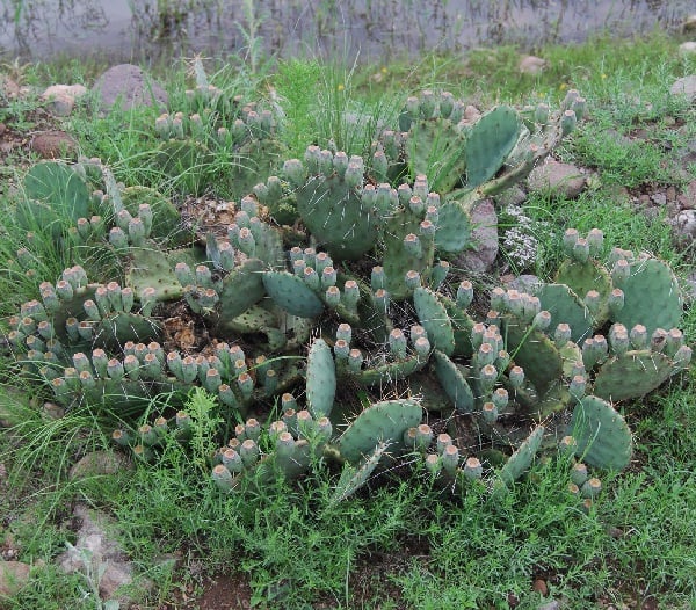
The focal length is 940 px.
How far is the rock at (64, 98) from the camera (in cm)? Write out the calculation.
Edges: (42, 94), (85, 93)
Physical span ≈ 21.7 cm
Span in pixels = √((85 - 42)² + (94 - 93)²) = 43 px
Distance = focal length × physical span / span in pixels = 940 × 21.7 / 43 = 474.4 cm
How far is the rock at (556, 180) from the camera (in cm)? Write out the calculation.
Edges: (531, 172), (585, 186)
Physical span ≈ 24.8 cm
Span in pixels = √((585 - 531)² + (186 - 172)²) = 56 px
Distance = focal length × physical span / span in pixels = 940 × 24.8 / 56 = 416.3 cm
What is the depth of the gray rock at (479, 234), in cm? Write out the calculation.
Edges: (492, 201), (470, 272)
Physical span ≈ 28.8 cm
Span in pixels = √((492 - 470)² + (272 - 201)²) = 74 px
Distance = focal length × physical span / span in pixels = 940 × 28.8 / 74 = 365.8 cm
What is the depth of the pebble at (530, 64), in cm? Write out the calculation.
Edges: (518, 65), (546, 65)
Physical span ≈ 18.1 cm
Span in pixels = 546 - 518 = 28 px
Distance = focal length × physical span / span in pixels = 940 × 18.1 / 28 = 607.6 cm
